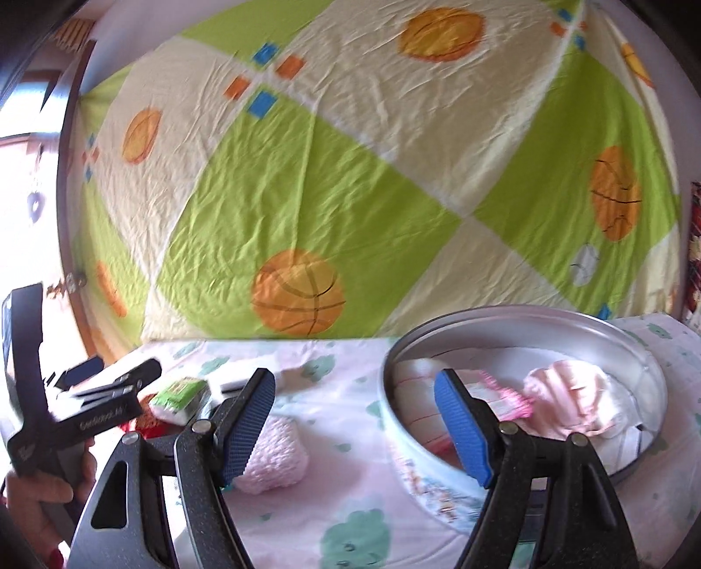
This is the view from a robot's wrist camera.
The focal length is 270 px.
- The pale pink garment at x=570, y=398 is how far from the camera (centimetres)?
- About 17.3 centimetres.
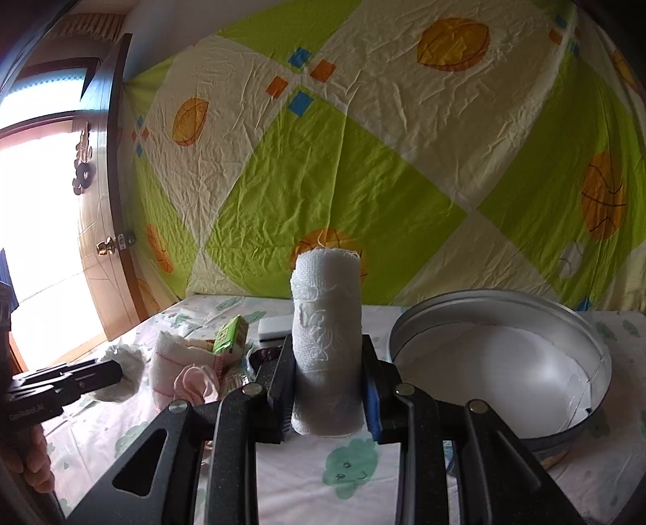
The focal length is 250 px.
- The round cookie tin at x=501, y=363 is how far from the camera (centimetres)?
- About 24.5 centimetres.
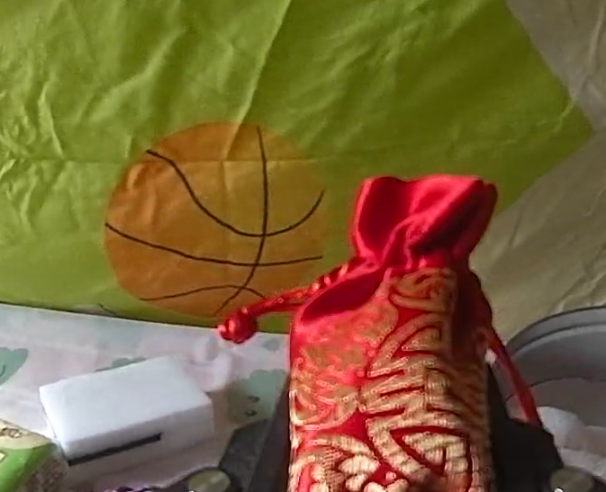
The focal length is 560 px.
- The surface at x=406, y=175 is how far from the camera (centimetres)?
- About 33.7 centimetres.
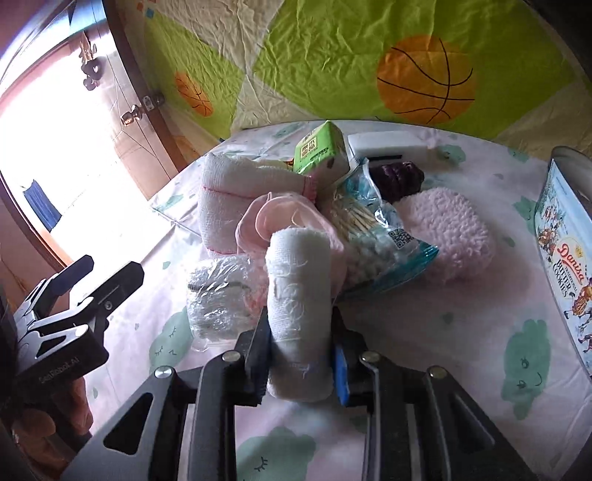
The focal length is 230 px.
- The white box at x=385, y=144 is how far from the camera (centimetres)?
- About 21.6 centimetres.
